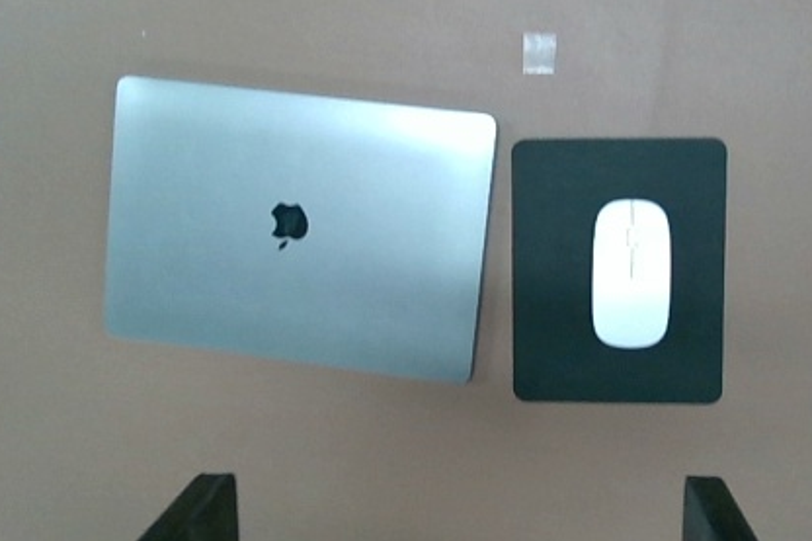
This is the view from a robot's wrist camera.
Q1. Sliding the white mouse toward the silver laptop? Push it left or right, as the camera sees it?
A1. Left

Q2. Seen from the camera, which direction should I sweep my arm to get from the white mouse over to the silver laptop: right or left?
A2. Left

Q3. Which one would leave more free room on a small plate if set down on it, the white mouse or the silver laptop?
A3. The white mouse

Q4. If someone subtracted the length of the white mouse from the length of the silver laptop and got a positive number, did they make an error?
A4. No

